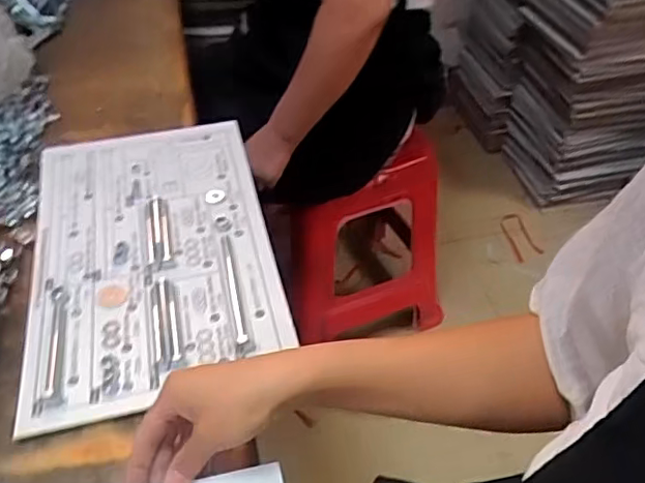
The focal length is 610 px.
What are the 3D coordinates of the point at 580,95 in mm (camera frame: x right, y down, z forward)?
(658, -373, 1566)

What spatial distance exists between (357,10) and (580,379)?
557 mm

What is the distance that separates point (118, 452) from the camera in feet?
1.597

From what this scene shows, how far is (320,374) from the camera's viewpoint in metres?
0.413

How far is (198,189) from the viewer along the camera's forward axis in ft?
2.358

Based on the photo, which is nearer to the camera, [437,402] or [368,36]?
[437,402]

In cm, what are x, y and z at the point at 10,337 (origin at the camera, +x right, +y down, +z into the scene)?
(-29.2, 9.0, 57.1)

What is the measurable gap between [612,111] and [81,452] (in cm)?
158.5

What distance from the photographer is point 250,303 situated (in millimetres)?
592

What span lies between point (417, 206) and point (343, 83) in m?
0.472

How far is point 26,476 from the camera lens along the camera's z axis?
0.472 meters

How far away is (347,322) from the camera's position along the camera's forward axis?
1.356m

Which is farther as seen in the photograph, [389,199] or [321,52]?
[389,199]

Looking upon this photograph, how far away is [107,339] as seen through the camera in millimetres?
564

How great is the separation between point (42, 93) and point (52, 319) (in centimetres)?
44.5

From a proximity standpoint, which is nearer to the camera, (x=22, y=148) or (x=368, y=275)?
(x=22, y=148)

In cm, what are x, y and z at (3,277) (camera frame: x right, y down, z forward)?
(-32.2, 3.7, 61.5)

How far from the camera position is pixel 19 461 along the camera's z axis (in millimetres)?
480

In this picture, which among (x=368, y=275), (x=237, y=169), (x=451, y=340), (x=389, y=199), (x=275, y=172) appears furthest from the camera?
(x=368, y=275)

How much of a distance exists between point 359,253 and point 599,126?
733mm

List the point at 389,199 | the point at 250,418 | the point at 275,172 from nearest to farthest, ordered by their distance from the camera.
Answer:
the point at 250,418 → the point at 275,172 → the point at 389,199

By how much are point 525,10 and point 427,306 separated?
0.882 meters

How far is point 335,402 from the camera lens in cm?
43.1
